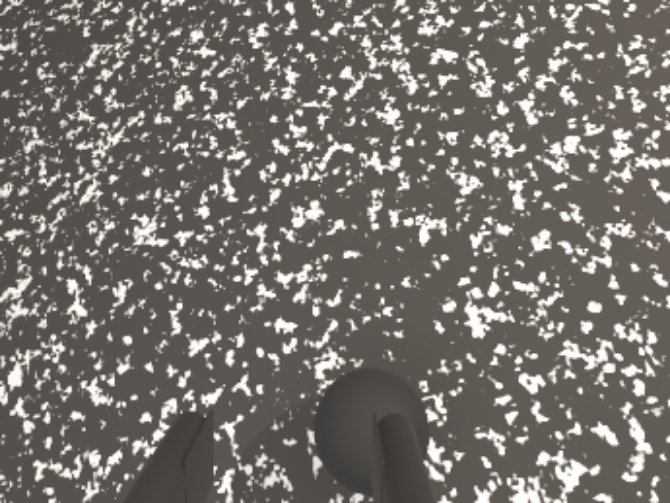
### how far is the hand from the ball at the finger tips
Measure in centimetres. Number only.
10.9

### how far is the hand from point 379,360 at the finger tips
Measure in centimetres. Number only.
16.8

